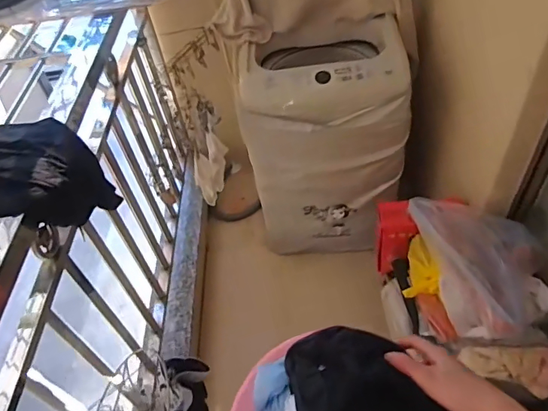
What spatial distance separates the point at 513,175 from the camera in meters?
1.211

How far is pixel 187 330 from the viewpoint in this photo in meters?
1.602

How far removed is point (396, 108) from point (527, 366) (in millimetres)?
767

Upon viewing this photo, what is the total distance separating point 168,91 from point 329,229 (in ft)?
2.841

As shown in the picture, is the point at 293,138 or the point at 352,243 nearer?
the point at 293,138

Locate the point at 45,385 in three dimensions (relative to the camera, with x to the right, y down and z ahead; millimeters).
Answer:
(-442, 348, 832)

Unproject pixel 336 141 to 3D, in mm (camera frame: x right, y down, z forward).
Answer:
(205, -211, 1466)

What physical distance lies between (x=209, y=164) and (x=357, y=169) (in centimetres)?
53.0

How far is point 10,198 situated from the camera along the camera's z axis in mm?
793

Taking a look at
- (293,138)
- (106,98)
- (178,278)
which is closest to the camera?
(106,98)

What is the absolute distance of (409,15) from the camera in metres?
1.519

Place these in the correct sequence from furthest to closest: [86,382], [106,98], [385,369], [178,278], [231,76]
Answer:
1. [231,76]
2. [178,278]
3. [106,98]
4. [86,382]
5. [385,369]

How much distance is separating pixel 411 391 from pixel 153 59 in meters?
1.527

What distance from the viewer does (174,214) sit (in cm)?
175.9

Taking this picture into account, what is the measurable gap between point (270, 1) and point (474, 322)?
118.0 centimetres

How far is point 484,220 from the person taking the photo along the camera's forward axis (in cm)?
122.5

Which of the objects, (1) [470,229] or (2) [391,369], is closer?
(2) [391,369]

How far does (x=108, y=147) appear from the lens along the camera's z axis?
1.220 m

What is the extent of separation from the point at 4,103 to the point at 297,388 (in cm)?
120.6

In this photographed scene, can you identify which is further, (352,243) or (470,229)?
(352,243)

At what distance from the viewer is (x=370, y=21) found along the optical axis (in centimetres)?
153.4

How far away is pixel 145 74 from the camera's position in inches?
63.15

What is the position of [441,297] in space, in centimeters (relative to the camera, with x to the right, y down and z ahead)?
(43.6, 24.0, 116.5)
